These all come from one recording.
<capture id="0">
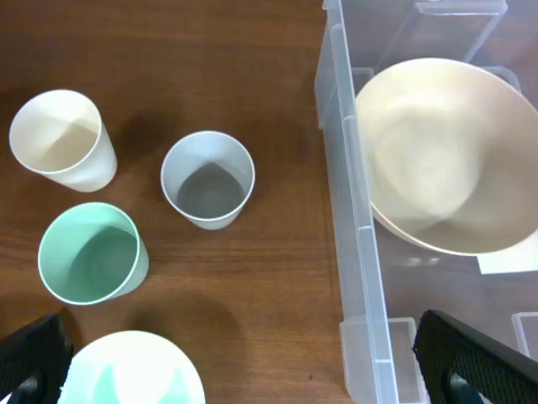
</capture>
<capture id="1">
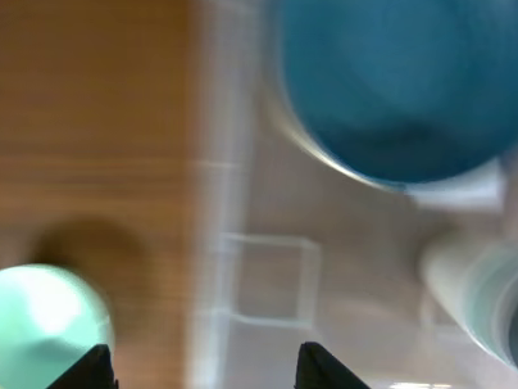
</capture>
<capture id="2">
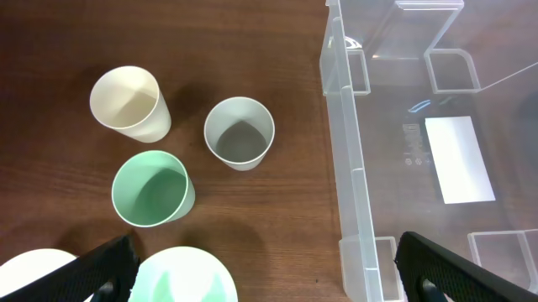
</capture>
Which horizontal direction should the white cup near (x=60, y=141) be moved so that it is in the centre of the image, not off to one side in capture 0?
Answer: Right
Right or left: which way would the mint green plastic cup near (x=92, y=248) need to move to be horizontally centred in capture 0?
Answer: Right
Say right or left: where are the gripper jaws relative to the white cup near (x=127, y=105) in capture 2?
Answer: Right
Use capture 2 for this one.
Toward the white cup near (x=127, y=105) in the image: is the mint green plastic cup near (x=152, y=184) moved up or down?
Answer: Up
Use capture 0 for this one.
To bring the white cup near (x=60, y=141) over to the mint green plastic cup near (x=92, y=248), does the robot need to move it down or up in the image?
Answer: Down
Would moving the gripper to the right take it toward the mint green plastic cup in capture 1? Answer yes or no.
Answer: No
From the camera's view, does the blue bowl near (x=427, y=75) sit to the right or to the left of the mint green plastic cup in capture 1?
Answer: Right
